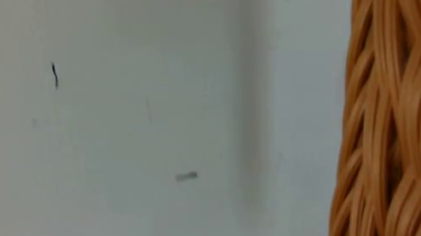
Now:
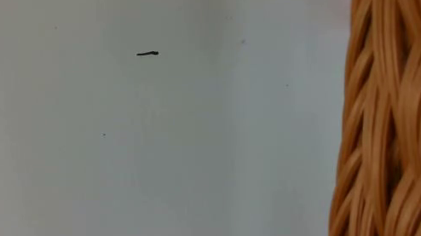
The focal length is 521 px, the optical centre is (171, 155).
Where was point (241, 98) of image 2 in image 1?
[275, 202]
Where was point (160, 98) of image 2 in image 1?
[195, 210]
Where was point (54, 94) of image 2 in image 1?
[92, 217]
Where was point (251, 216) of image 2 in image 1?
out of view
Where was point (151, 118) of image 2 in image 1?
[186, 230]
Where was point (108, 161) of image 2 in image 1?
out of view
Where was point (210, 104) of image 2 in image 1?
[245, 211]
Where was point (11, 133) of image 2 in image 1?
out of view
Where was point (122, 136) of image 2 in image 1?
out of view
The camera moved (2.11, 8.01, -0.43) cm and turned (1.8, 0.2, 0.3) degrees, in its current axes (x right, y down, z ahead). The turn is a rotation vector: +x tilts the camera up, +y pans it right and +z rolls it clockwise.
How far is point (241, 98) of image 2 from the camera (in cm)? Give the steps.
Match in image 1: (275, 202)
Lens distortion: small
Without the rotation = (275, 202) rotated by (-1.8, -0.2, -0.3) degrees = (274, 218)
Parallax in y = 218 - 98 = 120 px
Pixels from centre = 218 - 155 = 63 px
Depth = (focal length * move down - pixels from centre * move ahead) / parallax = (521 * 8.01 - 63 * (-0.43)) / 120 = (4173.21 - (-27.09)) / 120 = 4200.3 / 120 = 35.0 cm
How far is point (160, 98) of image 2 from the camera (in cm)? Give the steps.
Match in image 1: (195, 210)
Lens distortion: small
Without the rotation = (195, 210) rotated by (-1.8, -0.2, -0.3) degrees = (194, 226)
Parallax in y = 226 - 98 = 128 px
Pixels from centre = 226 - 155 = 71 px
Depth = (focal length * move down - pixels from centre * move ahead) / parallax = (521 * 8.01 - 71 * (-0.43)) / 128 = (4173.21 - (-30.53)) / 128 = 4203.74 / 128 = 32.8 cm
